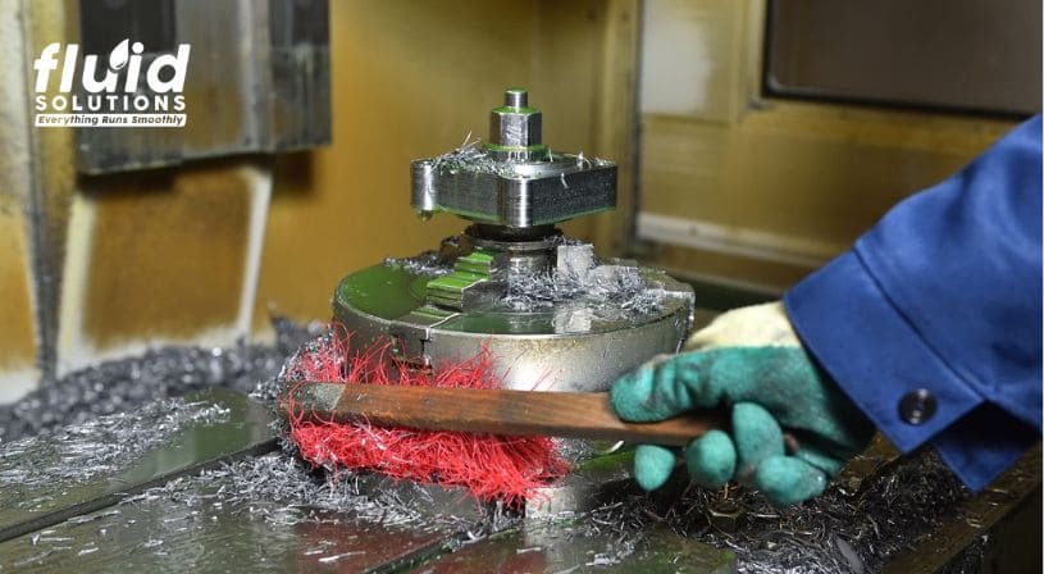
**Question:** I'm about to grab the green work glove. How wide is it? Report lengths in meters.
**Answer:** 0.104

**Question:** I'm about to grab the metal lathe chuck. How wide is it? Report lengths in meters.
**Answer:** 0.216

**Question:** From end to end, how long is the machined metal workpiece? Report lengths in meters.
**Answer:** 0.130

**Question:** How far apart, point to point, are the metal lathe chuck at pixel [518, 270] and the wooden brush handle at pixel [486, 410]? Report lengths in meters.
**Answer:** 0.158

